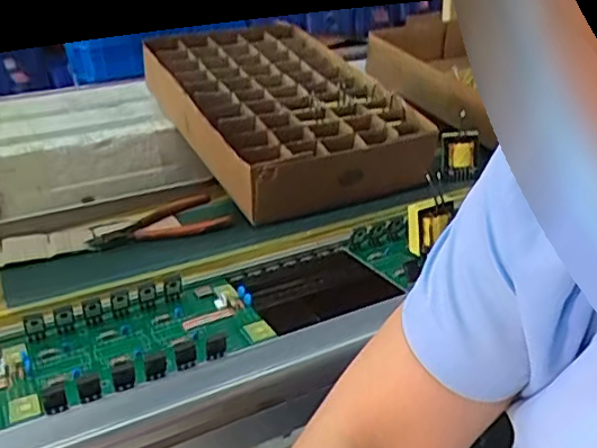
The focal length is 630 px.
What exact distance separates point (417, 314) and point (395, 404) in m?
0.045

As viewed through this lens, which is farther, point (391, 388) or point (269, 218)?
point (269, 218)

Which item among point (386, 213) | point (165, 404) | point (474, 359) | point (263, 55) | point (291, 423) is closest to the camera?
point (474, 359)

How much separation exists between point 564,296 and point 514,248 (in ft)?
0.090

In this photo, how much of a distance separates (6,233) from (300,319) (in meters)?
0.337

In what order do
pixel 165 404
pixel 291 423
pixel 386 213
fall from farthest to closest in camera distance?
pixel 386 213 → pixel 291 423 → pixel 165 404

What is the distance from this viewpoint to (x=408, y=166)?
0.790 m

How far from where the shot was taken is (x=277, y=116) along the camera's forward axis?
0.790 meters

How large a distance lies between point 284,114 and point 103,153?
26.2cm

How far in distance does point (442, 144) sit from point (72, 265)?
0.461 metres

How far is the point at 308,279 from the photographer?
2.138ft

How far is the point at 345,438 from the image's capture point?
306mm

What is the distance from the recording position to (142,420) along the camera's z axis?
41.4 centimetres

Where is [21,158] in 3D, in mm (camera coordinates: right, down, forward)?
(-362, -86, 830)

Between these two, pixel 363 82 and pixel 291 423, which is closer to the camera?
pixel 291 423

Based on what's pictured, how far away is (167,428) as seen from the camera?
417mm

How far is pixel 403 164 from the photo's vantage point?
0.783 m

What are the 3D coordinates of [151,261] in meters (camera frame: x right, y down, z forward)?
(-0.142, 0.036, 0.612)

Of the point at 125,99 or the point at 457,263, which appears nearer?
the point at 457,263

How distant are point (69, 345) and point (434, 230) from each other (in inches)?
13.40

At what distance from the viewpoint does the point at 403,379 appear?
12.20 inches

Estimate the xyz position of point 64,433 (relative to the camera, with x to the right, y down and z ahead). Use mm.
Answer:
(-150, 135, 406)

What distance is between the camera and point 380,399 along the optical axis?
0.310 meters
